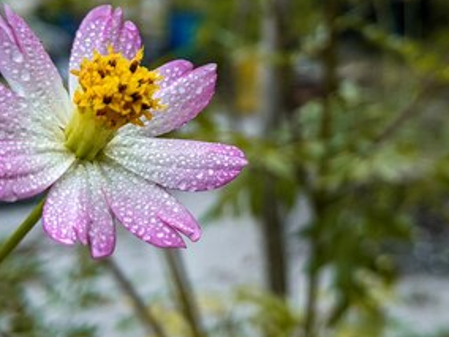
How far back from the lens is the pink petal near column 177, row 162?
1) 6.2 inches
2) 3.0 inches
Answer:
1
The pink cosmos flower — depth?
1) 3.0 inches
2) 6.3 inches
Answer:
2
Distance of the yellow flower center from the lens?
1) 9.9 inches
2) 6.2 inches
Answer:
2
